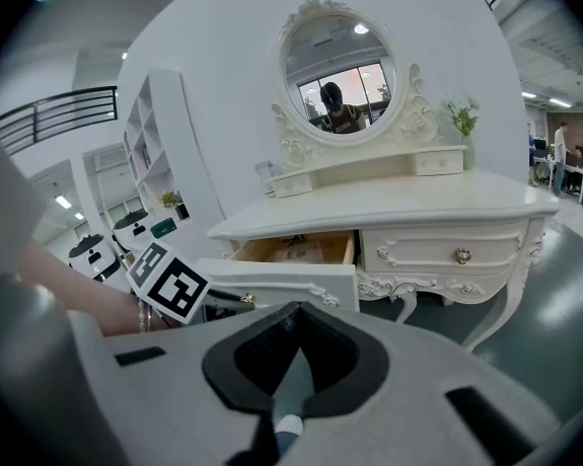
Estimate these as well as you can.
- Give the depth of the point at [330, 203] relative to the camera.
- 38.8 centimetres or so.
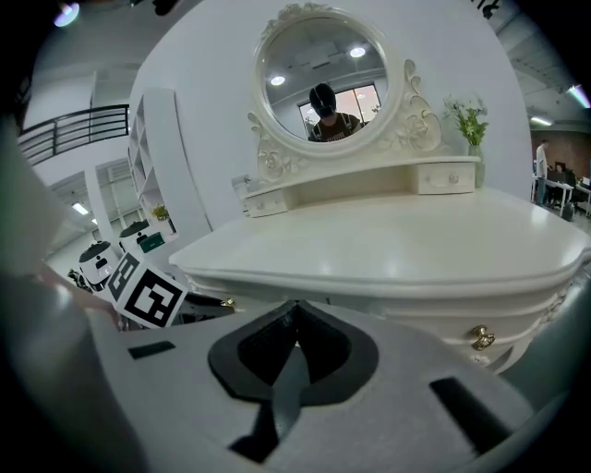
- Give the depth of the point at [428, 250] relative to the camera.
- 11.6 centimetres or so.
